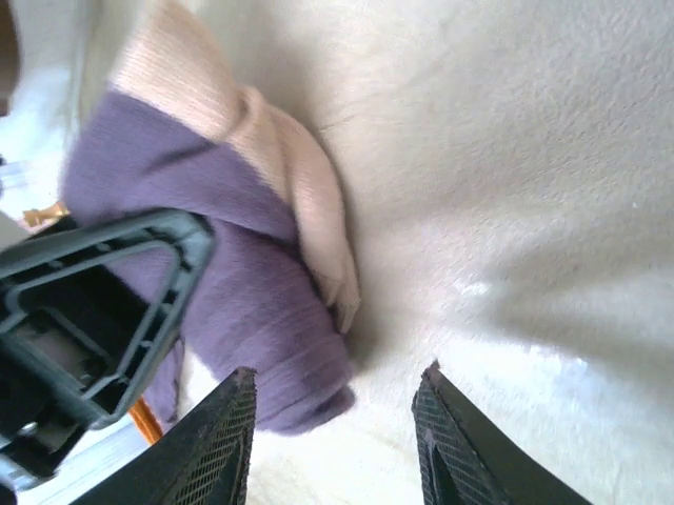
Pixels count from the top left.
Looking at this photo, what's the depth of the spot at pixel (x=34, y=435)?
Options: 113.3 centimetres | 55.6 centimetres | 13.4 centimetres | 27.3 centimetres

13.4 centimetres

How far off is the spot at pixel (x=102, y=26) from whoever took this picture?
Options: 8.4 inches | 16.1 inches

8.4 inches

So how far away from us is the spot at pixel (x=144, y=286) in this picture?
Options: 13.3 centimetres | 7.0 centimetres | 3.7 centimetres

13.3 centimetres

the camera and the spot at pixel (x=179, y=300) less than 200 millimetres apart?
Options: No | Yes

Yes

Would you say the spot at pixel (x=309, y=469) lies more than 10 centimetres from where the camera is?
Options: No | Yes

Yes

